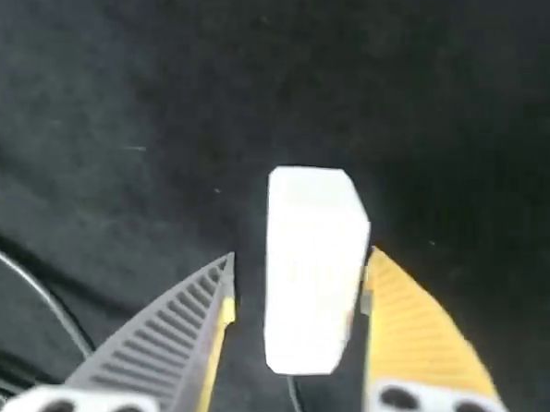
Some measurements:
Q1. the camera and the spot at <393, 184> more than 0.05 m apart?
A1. yes

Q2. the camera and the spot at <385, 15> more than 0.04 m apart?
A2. yes

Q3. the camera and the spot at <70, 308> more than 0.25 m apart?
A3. no

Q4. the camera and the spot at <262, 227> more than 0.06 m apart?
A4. yes

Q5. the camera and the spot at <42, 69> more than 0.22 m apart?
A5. no

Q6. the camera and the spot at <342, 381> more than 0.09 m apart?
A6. yes

